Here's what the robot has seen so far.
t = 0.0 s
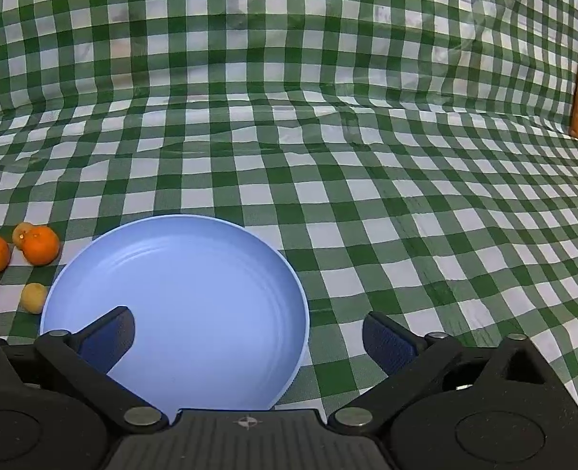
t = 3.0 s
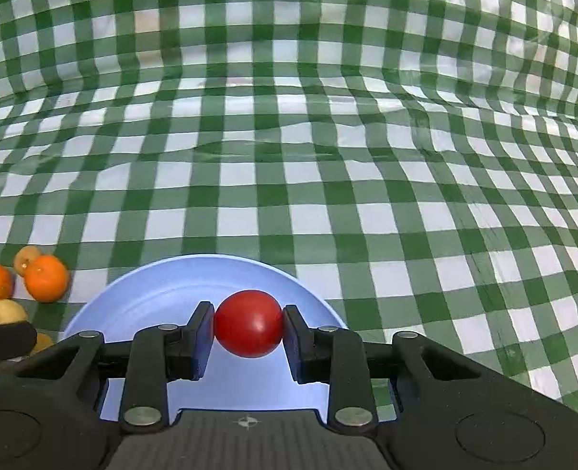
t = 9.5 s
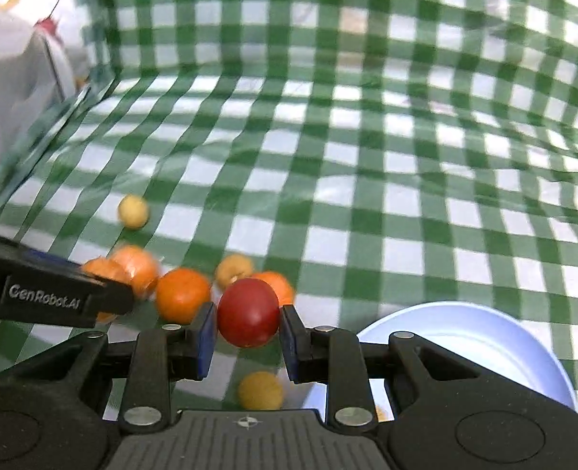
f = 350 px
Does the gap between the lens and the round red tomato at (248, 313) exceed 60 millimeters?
Yes
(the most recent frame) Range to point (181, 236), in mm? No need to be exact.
Roughly 276 millimeters.
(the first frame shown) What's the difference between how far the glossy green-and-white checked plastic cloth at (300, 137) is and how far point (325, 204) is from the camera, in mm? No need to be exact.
By about 81 millimeters.
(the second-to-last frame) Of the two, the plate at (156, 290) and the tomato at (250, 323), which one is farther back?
The plate is further away.
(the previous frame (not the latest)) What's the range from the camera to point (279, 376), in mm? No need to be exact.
217 millimeters.
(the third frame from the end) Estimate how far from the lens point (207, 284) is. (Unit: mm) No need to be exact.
The depth is 282 millimeters.
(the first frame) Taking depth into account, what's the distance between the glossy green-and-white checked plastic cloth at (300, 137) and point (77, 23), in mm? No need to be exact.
About 387 millimeters, straight-line.
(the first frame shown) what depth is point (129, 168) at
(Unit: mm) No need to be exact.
Close to 378 millimeters.
